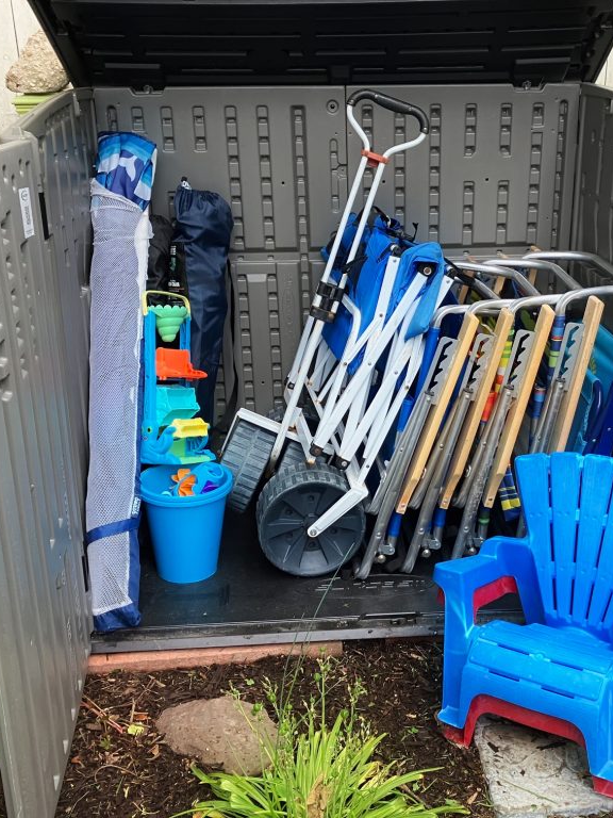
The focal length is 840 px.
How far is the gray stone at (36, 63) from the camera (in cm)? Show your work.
Opposite edges: (5, 80), (68, 80)
Physical size ≈ 25.5 cm
Apparent size = 68 - 5 = 63 px
Depth = focal length · physical size / apparent size = 840 · 25.5 / 63 = 340.0 cm
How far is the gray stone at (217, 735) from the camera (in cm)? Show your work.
Opposite edges: (160, 714), (274, 752)
Physical size ≈ 32.6 cm
Apparent size = √((274 - 160)² + (752 - 714)²) = 120 px
Depth = focal length · physical size / apparent size = 840 · 32.6 / 120 = 228.2 cm
